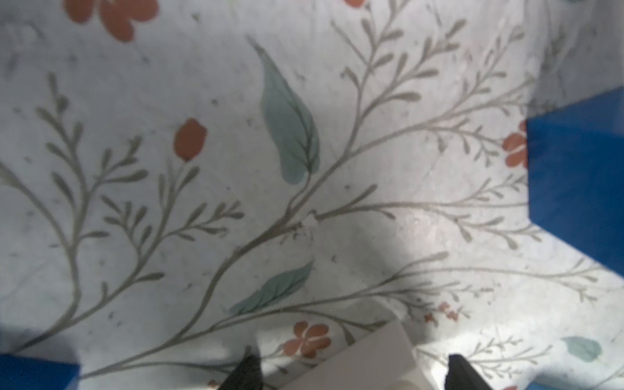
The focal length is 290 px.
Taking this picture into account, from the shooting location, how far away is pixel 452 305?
9.3cm

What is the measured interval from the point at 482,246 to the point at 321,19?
0.077 m

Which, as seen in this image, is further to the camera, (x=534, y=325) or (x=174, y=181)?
(x=534, y=325)

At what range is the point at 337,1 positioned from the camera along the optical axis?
0.064 meters

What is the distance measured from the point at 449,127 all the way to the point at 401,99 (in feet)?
0.051

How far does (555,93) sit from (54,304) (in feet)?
0.478

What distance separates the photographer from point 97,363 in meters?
0.092

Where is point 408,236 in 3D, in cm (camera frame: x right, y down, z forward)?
(3.0, 1.2, 8.3)

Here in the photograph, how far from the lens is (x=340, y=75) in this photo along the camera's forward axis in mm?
69

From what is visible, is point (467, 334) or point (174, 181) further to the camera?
point (467, 334)

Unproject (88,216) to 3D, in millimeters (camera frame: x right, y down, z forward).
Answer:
(-54, 5, 78)

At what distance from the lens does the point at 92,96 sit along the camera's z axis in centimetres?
7.0

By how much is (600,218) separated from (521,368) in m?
0.079

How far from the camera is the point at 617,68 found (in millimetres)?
70

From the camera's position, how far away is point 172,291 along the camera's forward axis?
3.38 inches

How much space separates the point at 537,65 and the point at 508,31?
0.041ft

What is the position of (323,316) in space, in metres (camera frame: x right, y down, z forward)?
(0.004, 0.037, 0.091)

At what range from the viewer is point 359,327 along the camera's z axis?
94 millimetres

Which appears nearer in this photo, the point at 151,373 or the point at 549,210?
the point at 549,210

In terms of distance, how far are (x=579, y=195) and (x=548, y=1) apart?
45 millimetres

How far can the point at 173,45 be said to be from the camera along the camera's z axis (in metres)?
0.067
